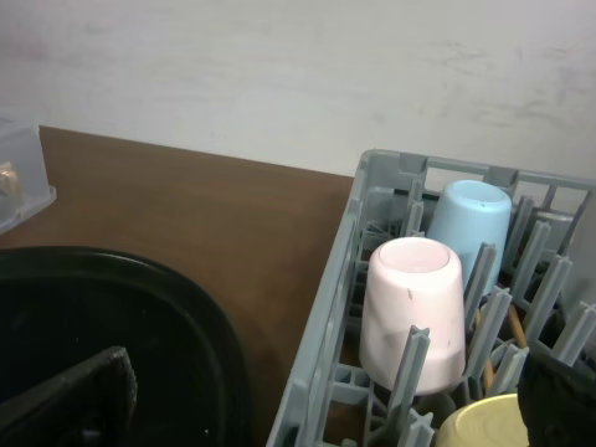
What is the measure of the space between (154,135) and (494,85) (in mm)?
538

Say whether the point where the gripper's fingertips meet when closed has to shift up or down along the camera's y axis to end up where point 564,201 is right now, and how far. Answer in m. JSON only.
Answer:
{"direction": "up", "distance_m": 0.058}

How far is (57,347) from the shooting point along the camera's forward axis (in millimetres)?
312

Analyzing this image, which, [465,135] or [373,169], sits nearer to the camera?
[373,169]

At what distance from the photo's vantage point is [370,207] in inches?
18.08

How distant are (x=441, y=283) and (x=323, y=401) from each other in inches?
3.87

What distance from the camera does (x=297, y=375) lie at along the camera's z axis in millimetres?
176

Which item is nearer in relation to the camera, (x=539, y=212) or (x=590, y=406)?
(x=590, y=406)

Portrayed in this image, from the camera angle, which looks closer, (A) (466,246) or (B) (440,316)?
(B) (440,316)

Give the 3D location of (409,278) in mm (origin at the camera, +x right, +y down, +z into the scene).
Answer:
(66, 33, 234)

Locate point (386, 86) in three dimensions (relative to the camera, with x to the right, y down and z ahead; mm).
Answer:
(125, -193, 557)

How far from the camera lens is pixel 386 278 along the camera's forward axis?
0.783 feet

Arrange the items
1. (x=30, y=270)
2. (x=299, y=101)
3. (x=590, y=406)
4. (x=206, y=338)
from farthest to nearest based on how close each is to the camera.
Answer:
(x=299, y=101) → (x=30, y=270) → (x=206, y=338) → (x=590, y=406)

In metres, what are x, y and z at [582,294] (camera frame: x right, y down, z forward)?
(0.225, 0.056, 0.301)

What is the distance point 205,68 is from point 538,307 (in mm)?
545

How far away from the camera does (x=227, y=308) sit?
364 millimetres

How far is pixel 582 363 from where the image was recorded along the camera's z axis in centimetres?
28.7

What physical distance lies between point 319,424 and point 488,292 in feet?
0.646

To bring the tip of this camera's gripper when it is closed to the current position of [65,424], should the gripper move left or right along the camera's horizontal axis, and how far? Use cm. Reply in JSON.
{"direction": "left", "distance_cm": 4.8}

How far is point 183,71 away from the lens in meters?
0.630

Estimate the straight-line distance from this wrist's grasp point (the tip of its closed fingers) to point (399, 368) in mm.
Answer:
155

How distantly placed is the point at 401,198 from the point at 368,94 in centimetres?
19.7

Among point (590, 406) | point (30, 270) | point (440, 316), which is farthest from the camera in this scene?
point (30, 270)

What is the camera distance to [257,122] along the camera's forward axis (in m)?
0.636

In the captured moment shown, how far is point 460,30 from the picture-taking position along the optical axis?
19.65 inches

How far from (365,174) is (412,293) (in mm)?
173

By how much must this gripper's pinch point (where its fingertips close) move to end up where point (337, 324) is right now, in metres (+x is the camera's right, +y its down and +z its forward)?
(0.019, 0.029, 0.160)
